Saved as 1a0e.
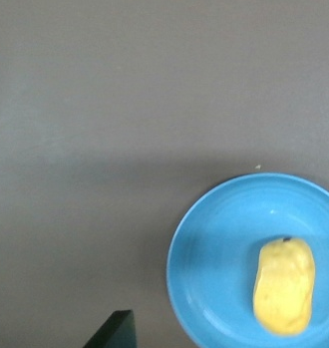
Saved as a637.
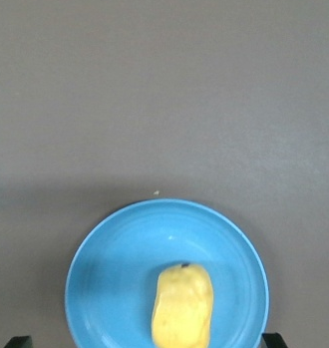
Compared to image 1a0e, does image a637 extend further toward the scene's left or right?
right
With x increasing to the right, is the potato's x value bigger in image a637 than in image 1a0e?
no
